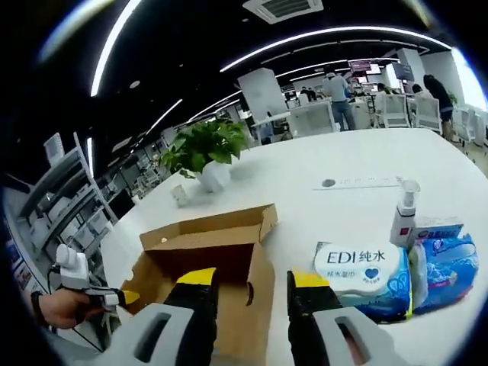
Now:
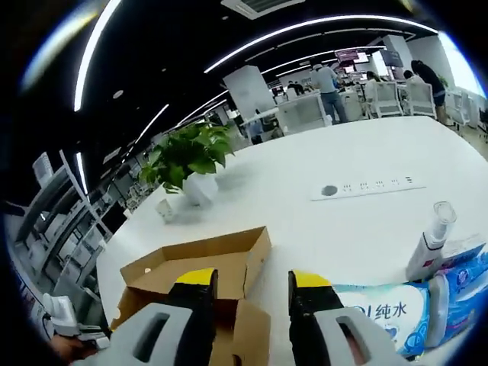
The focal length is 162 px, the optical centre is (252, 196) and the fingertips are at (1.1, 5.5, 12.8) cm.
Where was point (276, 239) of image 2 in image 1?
[282, 216]
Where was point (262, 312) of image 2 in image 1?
[270, 264]
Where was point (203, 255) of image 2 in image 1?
[216, 229]
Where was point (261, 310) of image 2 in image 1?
[270, 263]
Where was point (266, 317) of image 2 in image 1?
[272, 271]
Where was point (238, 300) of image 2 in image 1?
[253, 243]
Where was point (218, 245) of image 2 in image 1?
[232, 219]
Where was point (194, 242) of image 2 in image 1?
[210, 217]
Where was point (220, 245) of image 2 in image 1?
[234, 218]
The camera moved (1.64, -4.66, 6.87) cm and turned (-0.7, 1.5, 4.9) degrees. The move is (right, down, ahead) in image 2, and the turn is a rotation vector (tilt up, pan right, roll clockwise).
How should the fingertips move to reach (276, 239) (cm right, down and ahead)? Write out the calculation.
Match in image 1: (282, 216)
Lens distortion: small
With the camera's turn undone = (282, 216) rotated by (0.7, -1.5, -4.9) degrees = (279, 211)
Parallax in y = 211 - 239 = -28 px
Pixels from centre = 211 - 196 = 15 px
Depth = (focal length * move down - pixels from centre * move ahead) / parallax = (162 * (-4.66) - 15 * 6.87) / (-28) = (-754.92 - 103.05) / (-28) = -857.97 / (-28) = 30.6 cm
Right of the camera ≈ 4.7 cm
Down from the camera ≈ 8.4 cm
From the fingertips = (right, down, depth) - fingertips = (4.7, 8.4, 30.6) - (1.1, 5.5, 12.8) = (3.6, 2.9, 17.8) cm
Between the fingers? no
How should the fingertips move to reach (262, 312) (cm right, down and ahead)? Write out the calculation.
Match in image 1: (270, 264)
Lens distortion: too large to triangulate
Depth by eye ≈ 16.7 cm
Right of the camera ≈ 1.3 cm
Down from the camera ≈ 14.8 cm
From the fingertips = (right, down, depth) - fingertips = (1.3, 14.8, 16.7) - (1.1, 5.5, 12.8) = (0.2, 9.3, 3.9) cm
Between the fingers? no
